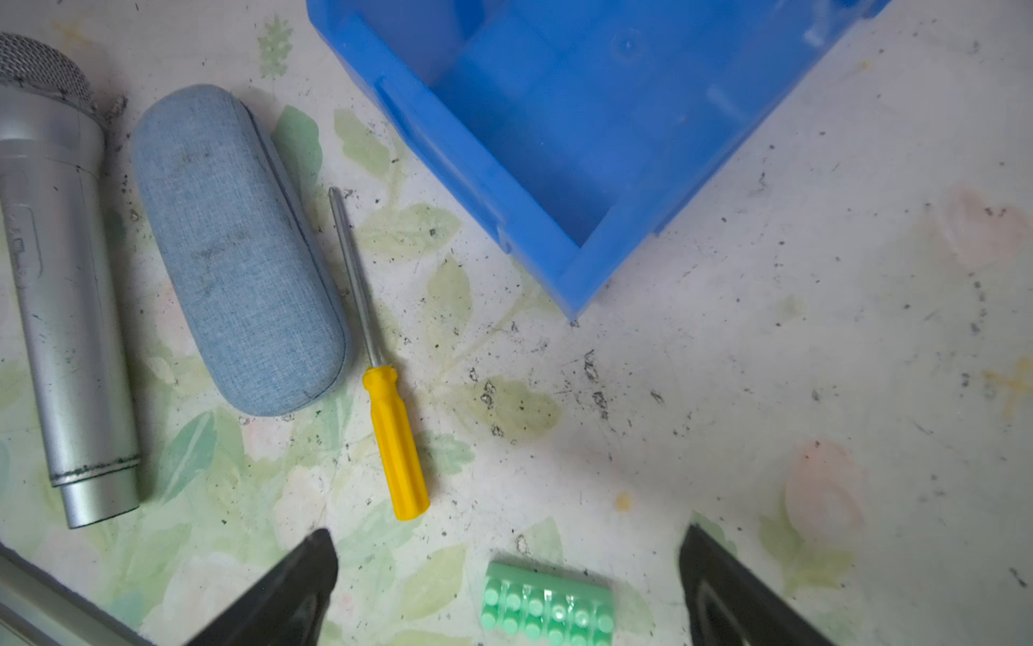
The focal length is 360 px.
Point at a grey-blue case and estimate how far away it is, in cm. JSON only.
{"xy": [256, 292], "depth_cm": 16.1}
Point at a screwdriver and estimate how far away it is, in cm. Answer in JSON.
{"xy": [393, 432], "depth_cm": 17.0}
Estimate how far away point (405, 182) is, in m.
0.192
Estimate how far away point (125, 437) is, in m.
0.188
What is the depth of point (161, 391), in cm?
20.3
